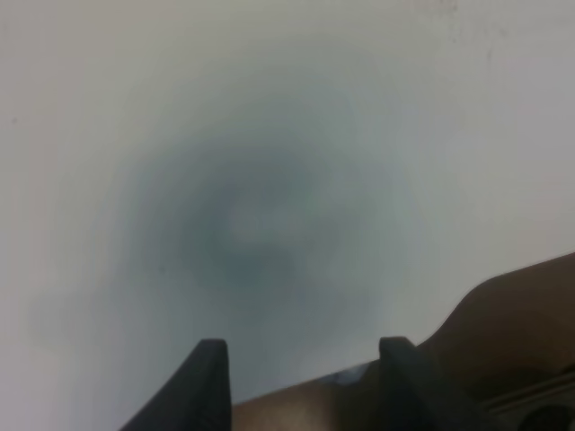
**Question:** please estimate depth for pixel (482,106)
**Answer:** 34.6cm.

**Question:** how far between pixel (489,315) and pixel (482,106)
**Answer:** 12.9cm.

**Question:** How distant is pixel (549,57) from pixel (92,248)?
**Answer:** 30.9cm.

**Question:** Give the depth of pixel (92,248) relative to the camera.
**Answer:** 32.1cm.

